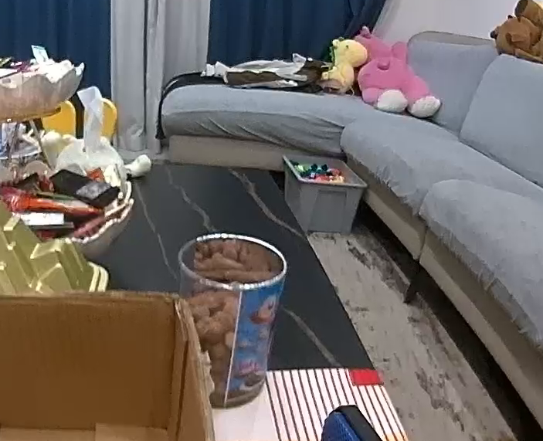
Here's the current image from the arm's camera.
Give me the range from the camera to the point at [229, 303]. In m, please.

0.4 meters

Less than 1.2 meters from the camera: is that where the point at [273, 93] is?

No

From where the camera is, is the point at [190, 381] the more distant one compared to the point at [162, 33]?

No

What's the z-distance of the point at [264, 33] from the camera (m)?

2.6 meters

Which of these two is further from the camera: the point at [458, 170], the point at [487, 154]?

The point at [487, 154]

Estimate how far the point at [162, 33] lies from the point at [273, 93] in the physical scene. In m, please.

0.8 meters

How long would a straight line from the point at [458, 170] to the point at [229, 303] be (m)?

1.2 meters

